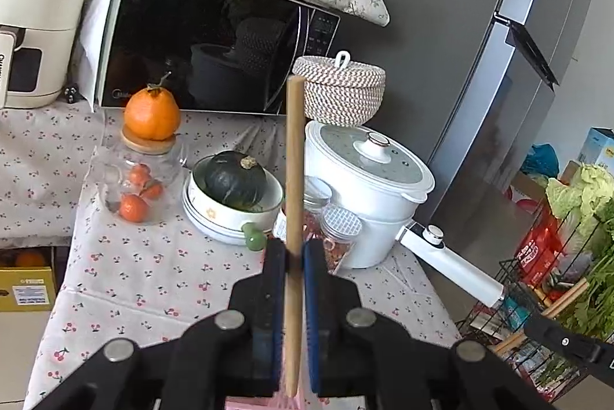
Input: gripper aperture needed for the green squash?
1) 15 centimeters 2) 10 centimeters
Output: 2
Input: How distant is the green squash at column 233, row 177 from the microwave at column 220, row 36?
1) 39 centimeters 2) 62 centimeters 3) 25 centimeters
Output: 3
